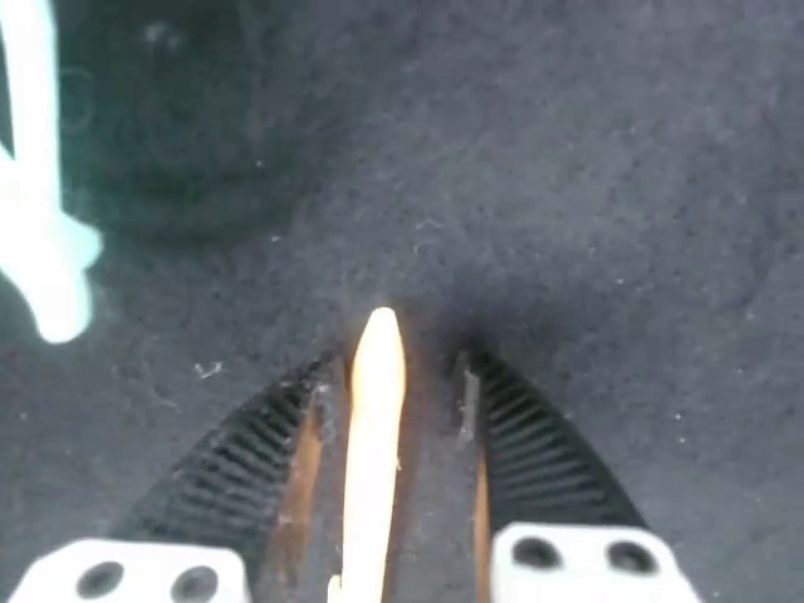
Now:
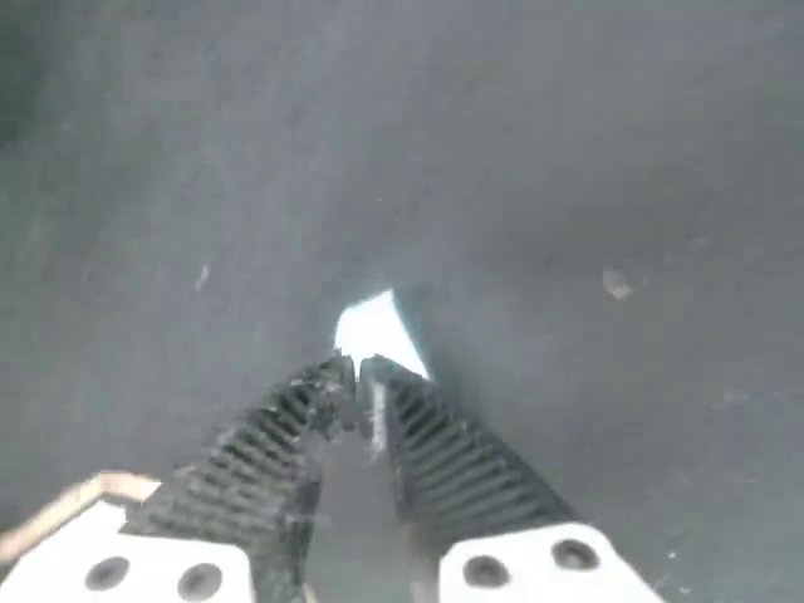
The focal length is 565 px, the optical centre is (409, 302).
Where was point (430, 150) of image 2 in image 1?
[746, 379]
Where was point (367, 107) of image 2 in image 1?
[698, 316]
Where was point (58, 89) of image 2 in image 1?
[297, 185]
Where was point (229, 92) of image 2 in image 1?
[530, 252]
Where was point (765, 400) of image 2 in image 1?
out of view
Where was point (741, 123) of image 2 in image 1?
out of view
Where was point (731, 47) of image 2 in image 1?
out of view
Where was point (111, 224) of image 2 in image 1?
[301, 354]
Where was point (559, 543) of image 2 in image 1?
on the gripper
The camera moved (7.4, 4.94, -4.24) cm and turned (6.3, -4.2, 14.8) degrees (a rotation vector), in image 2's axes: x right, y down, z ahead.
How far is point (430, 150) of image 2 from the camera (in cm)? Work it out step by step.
Match in image 1: (746, 379)
Lens distortion: small
Corrected for the turn = (746, 379) rotated by (-6.3, 4.2, -14.8) degrees = (827, 347)
Disparity in x = 827 - 430 = 397 px
Pixels from centre = 827 - 409 = 418 px
Depth = (focal length × move right - pixels from centre × move ahead) / disparity = (565 × 7.4 - 418 × (-4.24)) / 397 = (4181 - (-1772.32)) / 397 = 5953.32 / 397 = 15.0 cm
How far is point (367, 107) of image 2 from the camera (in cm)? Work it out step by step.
Match in image 1: (698, 316)
Lens distortion: small
Corrected for the turn = (698, 316) rotated by (-6.3, 4.2, -14.8) degrees = (754, 296)
Disparity in x = 754 - 367 = 387 px
Pixels from centre = 754 - 409 = 345 px
Depth = (focal length × move right - pixels from centre × move ahead) / disparity = (565 × 7.4 - 345 × (-4.24)) / 387 = (4181 - (-1462.8)) / 387 = 5643.8 / 387 = 14.6 cm
